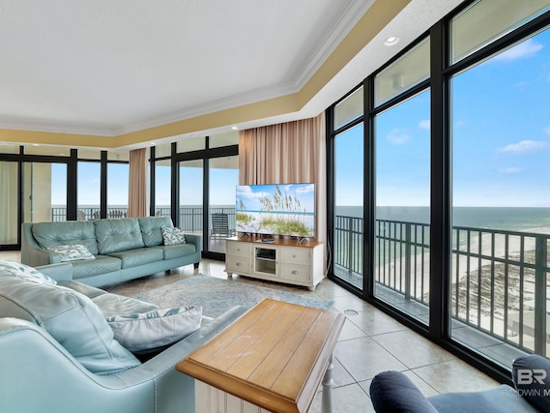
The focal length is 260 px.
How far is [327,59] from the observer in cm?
281

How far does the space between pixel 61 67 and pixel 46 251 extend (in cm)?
219

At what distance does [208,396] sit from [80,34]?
329 cm

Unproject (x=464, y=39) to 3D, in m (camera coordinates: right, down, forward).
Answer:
(1.43, -1.26, 1.99)

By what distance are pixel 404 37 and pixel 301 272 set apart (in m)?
2.73

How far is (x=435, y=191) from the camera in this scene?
83.7 inches

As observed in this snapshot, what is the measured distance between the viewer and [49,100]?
4131 millimetres

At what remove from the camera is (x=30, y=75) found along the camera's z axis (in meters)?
3.34

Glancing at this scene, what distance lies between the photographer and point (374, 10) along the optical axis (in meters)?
2.04

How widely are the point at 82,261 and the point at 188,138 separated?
9.64ft

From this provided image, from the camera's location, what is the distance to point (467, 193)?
205cm

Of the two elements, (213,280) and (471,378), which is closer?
(471,378)

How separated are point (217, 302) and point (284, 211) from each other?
1.54 meters

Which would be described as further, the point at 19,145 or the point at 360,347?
the point at 19,145

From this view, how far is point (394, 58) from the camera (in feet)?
8.38

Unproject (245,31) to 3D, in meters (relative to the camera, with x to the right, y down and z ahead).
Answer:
(-0.28, -1.67, 2.51)

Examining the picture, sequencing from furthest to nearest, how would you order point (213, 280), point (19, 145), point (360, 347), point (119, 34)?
point (19, 145), point (213, 280), point (119, 34), point (360, 347)

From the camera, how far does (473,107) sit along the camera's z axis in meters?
2.04

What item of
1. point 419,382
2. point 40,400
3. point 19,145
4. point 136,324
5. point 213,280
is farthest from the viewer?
point 19,145

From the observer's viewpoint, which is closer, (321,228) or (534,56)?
(534,56)

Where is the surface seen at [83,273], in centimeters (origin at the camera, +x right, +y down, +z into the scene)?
(-224, 78, 308)

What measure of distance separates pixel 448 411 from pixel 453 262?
1555 millimetres

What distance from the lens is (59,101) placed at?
13.7 feet
